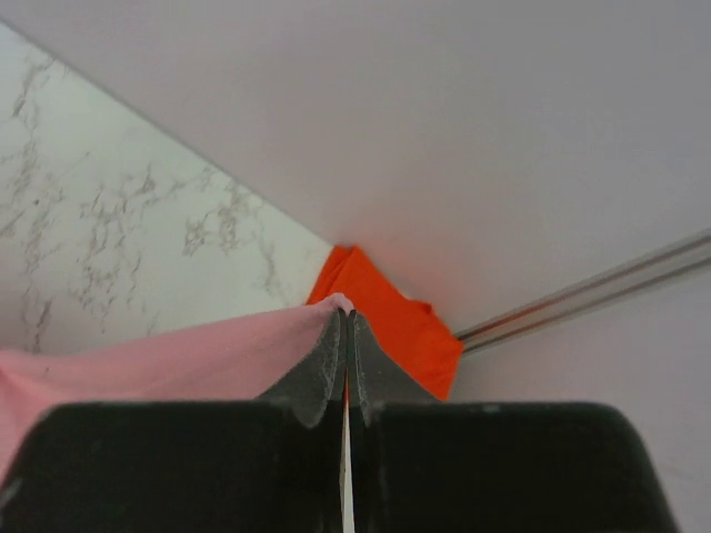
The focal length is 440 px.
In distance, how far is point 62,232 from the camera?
441mm

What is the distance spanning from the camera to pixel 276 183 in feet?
1.886

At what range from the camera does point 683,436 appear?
0.375 metres

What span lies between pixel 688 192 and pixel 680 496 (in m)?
0.277

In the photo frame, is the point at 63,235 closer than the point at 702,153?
No

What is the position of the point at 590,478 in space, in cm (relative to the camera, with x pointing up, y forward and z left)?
(-1.5, 3.0, -1.7)

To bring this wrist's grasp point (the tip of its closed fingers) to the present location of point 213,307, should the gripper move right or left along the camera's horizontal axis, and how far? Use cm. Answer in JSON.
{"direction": "left", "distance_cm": 15.8}

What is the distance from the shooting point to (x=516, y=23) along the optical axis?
1.170 feet

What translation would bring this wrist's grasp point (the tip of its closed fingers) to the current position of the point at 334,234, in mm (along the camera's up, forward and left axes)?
(67, 466, 24)

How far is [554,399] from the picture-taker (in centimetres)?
50.8

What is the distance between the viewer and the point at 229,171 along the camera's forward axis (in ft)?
1.906

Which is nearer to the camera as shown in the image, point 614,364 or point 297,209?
point 614,364

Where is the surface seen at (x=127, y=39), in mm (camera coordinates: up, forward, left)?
(251, 473, 249)

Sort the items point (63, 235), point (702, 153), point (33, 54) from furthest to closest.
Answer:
point (33, 54) > point (63, 235) > point (702, 153)

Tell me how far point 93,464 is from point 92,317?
0.461 metres

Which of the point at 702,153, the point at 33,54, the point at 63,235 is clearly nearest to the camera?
the point at 702,153

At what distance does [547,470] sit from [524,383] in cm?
58.4

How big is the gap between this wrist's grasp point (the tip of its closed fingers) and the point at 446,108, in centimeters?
34.5

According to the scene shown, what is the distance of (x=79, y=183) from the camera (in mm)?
472

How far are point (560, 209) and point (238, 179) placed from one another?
1.325 feet

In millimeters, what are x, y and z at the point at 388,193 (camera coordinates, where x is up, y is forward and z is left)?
(90, 532, -43)

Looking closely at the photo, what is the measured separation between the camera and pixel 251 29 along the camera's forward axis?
1.394 feet

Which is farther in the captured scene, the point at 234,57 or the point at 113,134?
the point at 113,134

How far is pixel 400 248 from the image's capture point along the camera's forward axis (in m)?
0.599

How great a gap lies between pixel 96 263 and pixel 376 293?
34.0 cm

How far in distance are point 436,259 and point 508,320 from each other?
0.146 m

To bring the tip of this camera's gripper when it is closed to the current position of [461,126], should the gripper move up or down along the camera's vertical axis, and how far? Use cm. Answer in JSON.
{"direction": "up", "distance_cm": 16.4}
